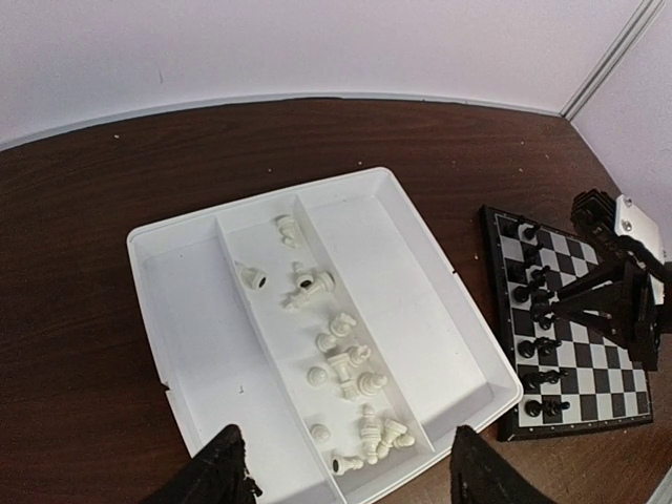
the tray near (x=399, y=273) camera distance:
35.2 cm.
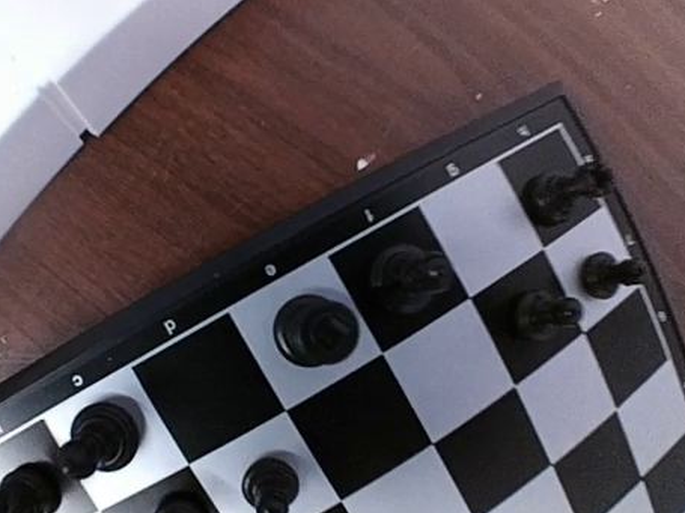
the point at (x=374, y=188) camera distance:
14.8 cm.
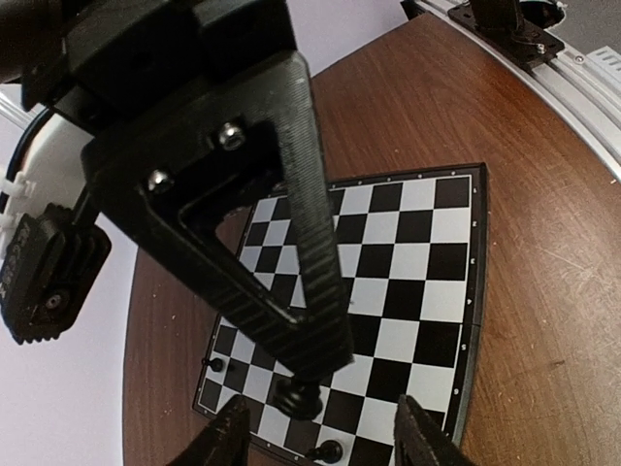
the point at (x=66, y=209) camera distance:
9.0 cm.
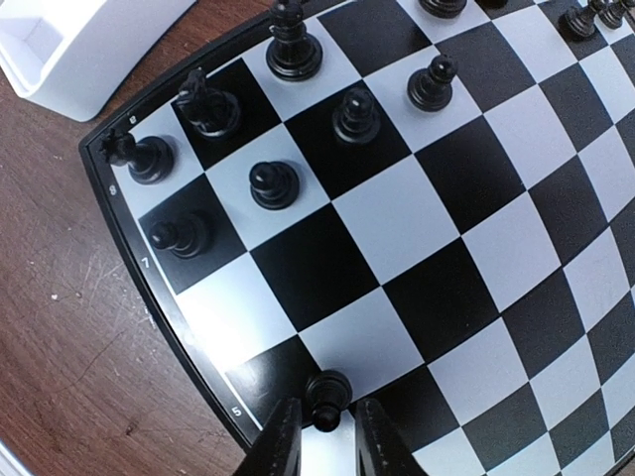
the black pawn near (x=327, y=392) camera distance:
9.9 cm.
